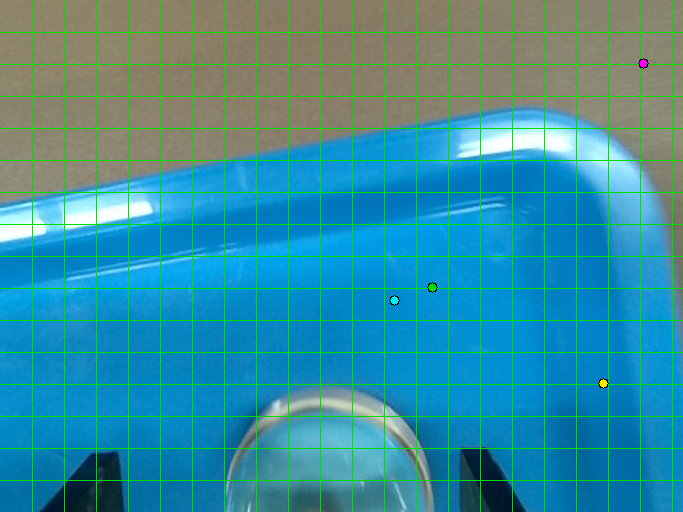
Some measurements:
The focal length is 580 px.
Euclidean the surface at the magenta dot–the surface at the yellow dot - 100 millimetres.
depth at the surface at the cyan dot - 186 millimetres.
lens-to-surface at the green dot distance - 184 millimetres.
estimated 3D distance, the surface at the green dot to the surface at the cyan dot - 13 millimetres.
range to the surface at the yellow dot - 166 millimetres.
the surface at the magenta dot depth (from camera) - 180 millimetres.
